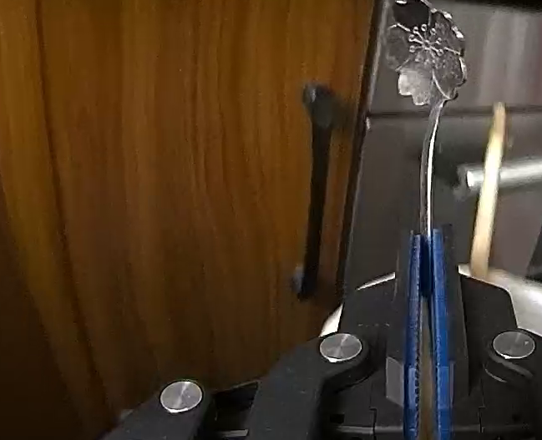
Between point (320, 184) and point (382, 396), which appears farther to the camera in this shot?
point (320, 184)

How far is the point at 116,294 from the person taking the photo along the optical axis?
0.32 metres

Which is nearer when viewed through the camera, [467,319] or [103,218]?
[467,319]

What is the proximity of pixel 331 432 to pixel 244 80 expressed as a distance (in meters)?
0.22

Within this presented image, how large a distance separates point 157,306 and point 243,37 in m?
0.18

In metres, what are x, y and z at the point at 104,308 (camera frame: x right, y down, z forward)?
(-0.109, 0.059, 0.318)

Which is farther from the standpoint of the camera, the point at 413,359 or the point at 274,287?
the point at 274,287

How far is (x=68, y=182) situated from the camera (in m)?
0.27

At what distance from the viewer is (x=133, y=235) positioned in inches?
11.69

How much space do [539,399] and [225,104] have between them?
23.2cm

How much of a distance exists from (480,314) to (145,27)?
0.685 ft

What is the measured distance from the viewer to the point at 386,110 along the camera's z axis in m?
0.30

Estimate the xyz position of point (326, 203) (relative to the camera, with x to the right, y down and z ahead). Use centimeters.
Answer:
(3.5, -1.1, 32.4)

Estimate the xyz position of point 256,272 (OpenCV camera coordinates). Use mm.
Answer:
(-10, 34, 339)

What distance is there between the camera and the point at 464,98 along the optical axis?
12.35 inches

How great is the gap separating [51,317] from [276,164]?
17.9cm

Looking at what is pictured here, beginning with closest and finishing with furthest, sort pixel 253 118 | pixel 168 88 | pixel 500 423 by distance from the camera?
pixel 500 423, pixel 168 88, pixel 253 118

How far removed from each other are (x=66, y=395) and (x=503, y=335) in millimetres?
354

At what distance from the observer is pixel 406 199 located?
0.35 m

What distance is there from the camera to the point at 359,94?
29.2 centimetres

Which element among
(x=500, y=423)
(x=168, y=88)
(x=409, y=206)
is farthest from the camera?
(x=409, y=206)

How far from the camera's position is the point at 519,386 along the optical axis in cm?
7.1

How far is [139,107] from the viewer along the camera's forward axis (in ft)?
0.84
